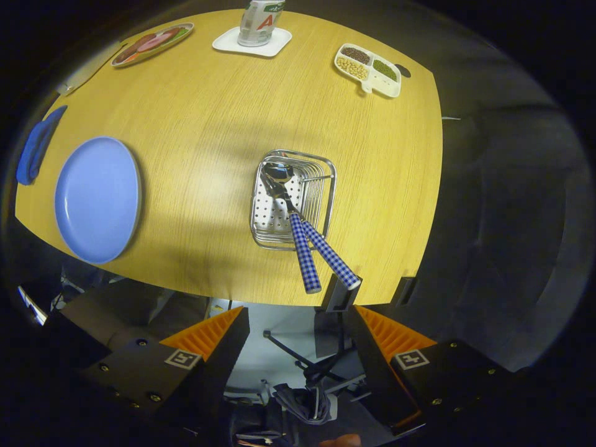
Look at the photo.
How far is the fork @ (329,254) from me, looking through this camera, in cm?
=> approx. 18.1 cm
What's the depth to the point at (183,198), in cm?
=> approx. 25.4 cm
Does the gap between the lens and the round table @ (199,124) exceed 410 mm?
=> no
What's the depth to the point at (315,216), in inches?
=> approx. 12.1 in
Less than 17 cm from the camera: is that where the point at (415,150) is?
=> no
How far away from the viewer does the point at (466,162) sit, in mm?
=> approx. 396 mm
